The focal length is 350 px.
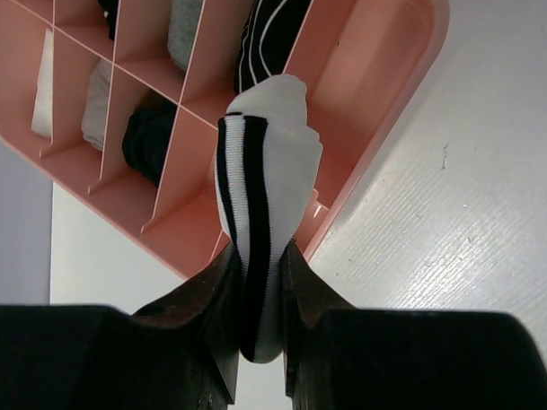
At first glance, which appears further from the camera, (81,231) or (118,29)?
(81,231)

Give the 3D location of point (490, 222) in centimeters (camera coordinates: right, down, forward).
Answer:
(14.7, 1.2, 23.5)

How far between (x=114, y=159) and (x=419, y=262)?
0.259m

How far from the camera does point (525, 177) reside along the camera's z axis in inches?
8.46

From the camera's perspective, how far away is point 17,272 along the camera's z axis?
49.3cm

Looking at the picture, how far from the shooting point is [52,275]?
54.8cm

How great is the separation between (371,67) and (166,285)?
332 millimetres

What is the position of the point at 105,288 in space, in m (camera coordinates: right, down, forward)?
(-0.234, 0.117, 0.492)

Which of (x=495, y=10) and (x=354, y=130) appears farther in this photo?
(x=354, y=130)

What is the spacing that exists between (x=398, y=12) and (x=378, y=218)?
0.460 feet

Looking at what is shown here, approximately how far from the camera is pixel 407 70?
219 millimetres

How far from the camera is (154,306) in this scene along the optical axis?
0.257ft

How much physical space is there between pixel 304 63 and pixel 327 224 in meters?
0.096

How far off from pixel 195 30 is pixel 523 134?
0.212 m

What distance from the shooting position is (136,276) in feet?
1.461

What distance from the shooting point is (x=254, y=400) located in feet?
1.441

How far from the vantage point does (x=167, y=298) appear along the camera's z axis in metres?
0.084

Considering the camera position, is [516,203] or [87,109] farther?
[87,109]

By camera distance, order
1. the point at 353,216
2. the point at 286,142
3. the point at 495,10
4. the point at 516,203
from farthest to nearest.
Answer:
the point at 353,216 > the point at 516,203 > the point at 495,10 > the point at 286,142

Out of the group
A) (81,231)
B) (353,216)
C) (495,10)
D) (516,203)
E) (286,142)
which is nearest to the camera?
(286,142)

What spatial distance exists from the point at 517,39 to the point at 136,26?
0.234m

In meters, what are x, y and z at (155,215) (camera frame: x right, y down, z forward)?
(-0.094, 0.009, 0.283)

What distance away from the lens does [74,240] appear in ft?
1.573
